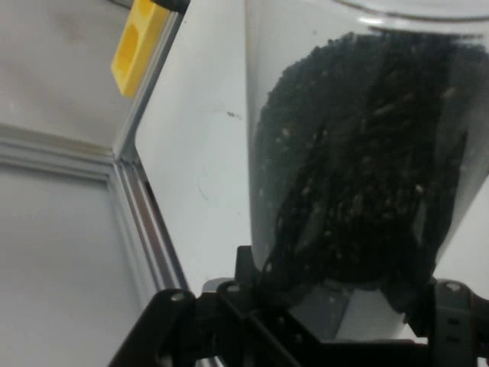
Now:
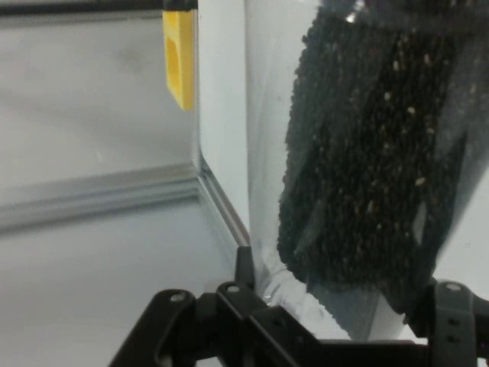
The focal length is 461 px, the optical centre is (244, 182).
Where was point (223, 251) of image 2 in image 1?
[120, 240]
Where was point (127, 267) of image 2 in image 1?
[18, 226]
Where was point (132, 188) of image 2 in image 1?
[44, 151]
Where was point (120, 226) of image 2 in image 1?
[19, 185]
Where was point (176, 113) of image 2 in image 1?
[102, 96]
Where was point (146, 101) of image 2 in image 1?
[74, 73]
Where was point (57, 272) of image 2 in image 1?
out of view
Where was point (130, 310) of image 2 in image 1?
[13, 269]
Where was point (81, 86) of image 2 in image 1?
[10, 32]
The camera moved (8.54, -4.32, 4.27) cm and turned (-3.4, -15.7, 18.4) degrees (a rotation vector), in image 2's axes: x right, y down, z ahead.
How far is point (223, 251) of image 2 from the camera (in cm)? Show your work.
Same point in image 1: (120, 240)
Lens distortion: small
Corrected for the turn = (120, 240) rotated by (3.4, 15.7, -18.4) degrees = (267, 226)
Disparity in x = 267 - 223 = 44 px
Pixels from centre = 267 - 244 = 23 px
Depth = (focal length * move right - pixels from centre * move ahead) / disparity = (461 * 8.54 - 23 * 4.27) / 44 = (3936.94 - 98.21) / 44 = 3838.73 / 44 = 87.2 cm
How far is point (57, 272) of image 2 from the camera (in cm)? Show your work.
Same point in image 1: out of view, so can't triangulate
Depth by eye: about 79.9 cm
